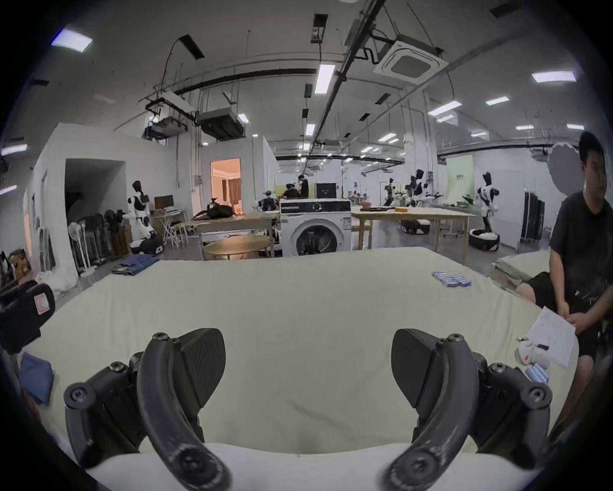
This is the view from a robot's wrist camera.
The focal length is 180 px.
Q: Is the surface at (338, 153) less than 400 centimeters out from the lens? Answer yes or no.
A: no
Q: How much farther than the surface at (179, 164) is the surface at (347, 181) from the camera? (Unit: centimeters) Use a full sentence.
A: The depth gap between the surface at (179, 164) and the farther surface at (347, 181) is 296 centimeters.
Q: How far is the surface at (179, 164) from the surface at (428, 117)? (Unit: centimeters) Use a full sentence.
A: In the real scene, the surface at (179, 164) and the surface at (428, 117) are separated by 904 centimeters, point to point.
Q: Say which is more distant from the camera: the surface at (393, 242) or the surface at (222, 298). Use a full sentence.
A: In this photo, of the surface at (393, 242) and the surface at (222, 298), the more distant one is the surface at (393, 242).
